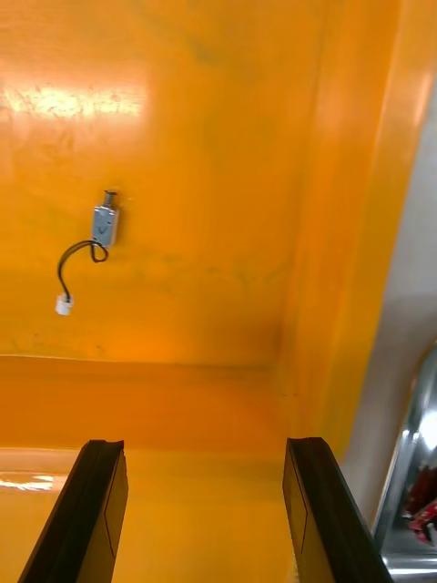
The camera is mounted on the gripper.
> how far away is the spot at pixel (25, 336) from the camera in this shot
[A] 11.2 centimetres
[B] 21.3 centimetres
B
> For my depth test, please say which of the spot at pixel (143, 527) and the spot at pixel (54, 365) is the farther object.
[A] the spot at pixel (143, 527)
[B] the spot at pixel (54, 365)
A
> Tell me the distance from the viewpoint to the spot at pixel (338, 129).
[A] 28.7 centimetres
[B] 15.3 centimetres
B
> How far away does the spot at pixel (177, 273) sit from the point where this was shot?
[A] 7.5 centimetres
[B] 32.7 centimetres
[C] 12.3 centimetres
[D] 20.0 centimetres
D
> I want to know how far the spot at pixel (86, 289) is from the spot at pixel (338, 129).
[A] 22.3 centimetres
[B] 15.1 centimetres
B
> Between the spot at pixel (143, 527) and the spot at pixel (177, 273), how far is it?
[A] 31.0 centimetres
[B] 20.7 centimetres
B
> Give me the range from the camera to the spot at pixel (302, 360).
[A] 73.3 centimetres
[B] 36.8 centimetres
[C] 18.5 centimetres
[D] 146.0 centimetres
C
> Report the point-to-point distance between the spot at pixel (25, 336) and the spot at pixel (54, 365).
[A] 1.1 centimetres
[B] 2.4 centimetres
[C] 5.2 centimetres
B
